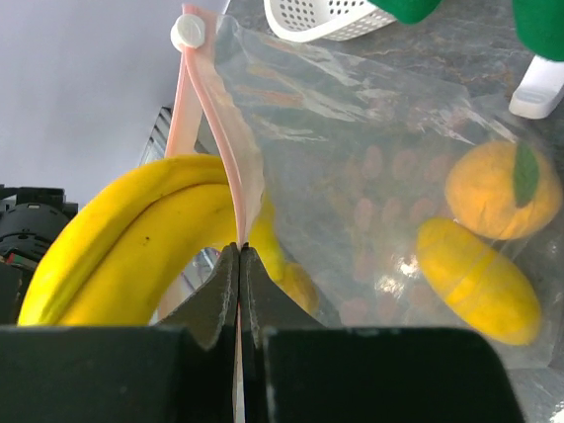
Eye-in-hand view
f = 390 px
Q: What is the depth value of the speckled yellow oval fruit near (x=475, y=279)?
[A] 32cm [B] 61cm
A: A
Q: Teleop here, how wide is the speckled yellow oval fruit near (x=475, y=279) so I can set the jaws?
[A] 3cm [B] 10cm [C] 6cm [D] 4cm
A: C
Q: What's the camera depth reading for the white perforated plastic basket near (x=314, y=1)?
[A] 50cm [B] 26cm
A: A
